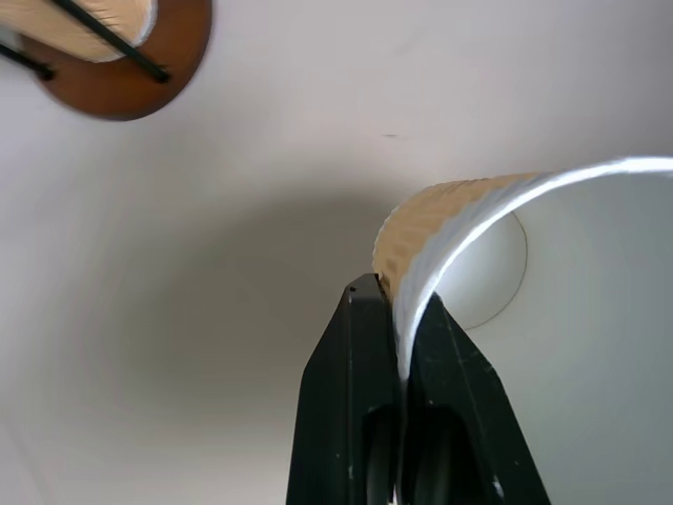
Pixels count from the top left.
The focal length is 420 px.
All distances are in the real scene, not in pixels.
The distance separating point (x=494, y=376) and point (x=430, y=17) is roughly 18.7 cm.
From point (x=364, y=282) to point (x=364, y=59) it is 15.2 cm.
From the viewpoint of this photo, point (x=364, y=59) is 19.8 cm away.
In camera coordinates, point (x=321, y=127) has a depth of 20.2 cm.
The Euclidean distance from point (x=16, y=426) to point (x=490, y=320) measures 26.3 cm.
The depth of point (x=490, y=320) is 17.3 cm.
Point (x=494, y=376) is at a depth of 6.2 cm.
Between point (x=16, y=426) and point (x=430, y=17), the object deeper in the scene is point (x=16, y=426).
